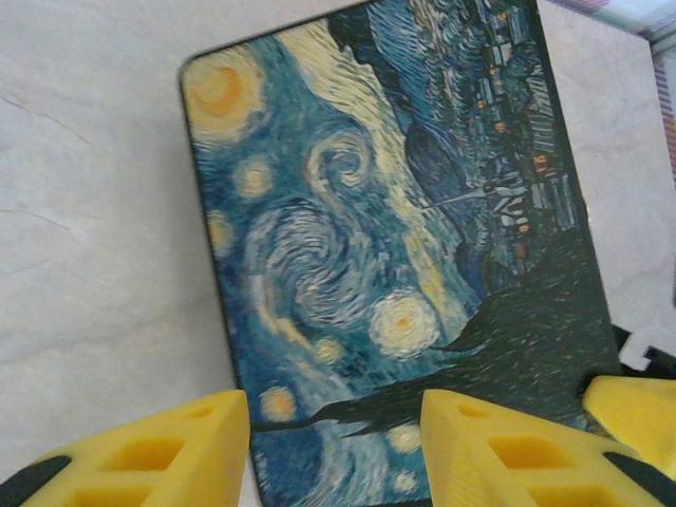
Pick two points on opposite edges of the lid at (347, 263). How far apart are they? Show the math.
Actual size ≈ 17.4 cm
Endpoints: (219, 289), (587, 216)
Size in the image = sqrt((587 - 219)^2 + (289 - 216)^2) = 375 px
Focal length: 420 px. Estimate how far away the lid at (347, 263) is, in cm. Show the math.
Distance = focal length * actual size / size in the image = 420 * 17.4 / 375 = 19.5 cm
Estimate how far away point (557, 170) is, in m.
0.181
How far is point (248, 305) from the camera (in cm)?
20.6
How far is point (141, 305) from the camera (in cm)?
25.2
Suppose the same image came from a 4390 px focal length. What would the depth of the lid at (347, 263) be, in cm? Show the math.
Distance = focal length * actual size / size in the image = 4390 * 17.4 / 375 = 203.7 cm
